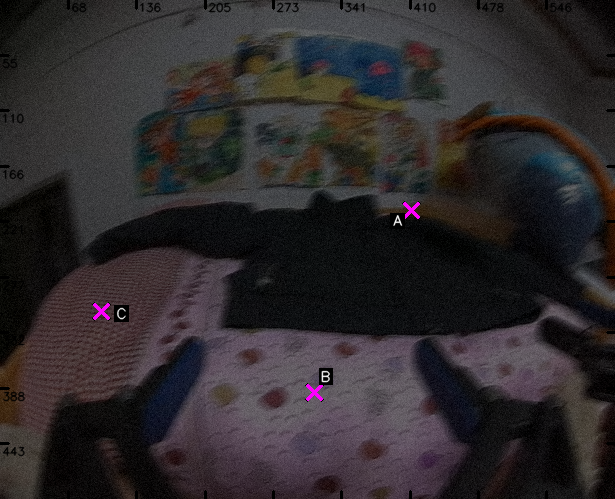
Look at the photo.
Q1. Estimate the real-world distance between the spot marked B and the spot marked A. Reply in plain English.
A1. A string stretched from the spot marked B to the spot marked A would measure 42 inches.

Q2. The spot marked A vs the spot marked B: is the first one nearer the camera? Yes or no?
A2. No.

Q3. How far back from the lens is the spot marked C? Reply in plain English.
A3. The spot marked C lies at roughly 9 inches from the camera.

